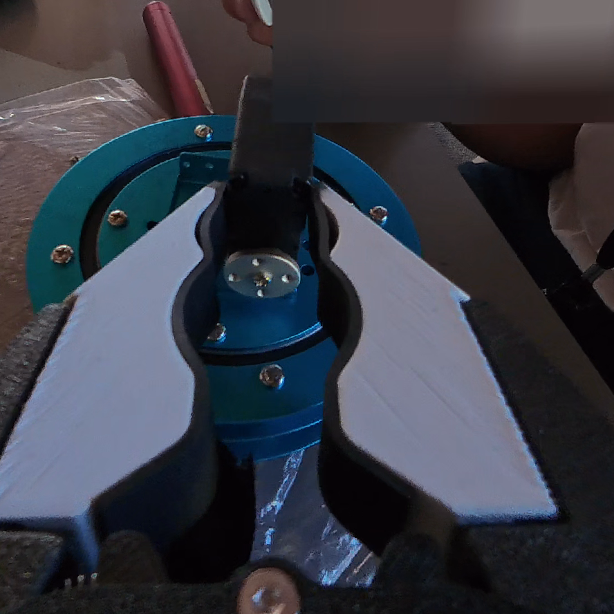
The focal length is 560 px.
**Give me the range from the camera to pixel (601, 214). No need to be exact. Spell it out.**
forty-four centimetres

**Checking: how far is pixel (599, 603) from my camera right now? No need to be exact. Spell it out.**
six centimetres

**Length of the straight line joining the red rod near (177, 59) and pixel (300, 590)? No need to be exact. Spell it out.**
thirty-two centimetres

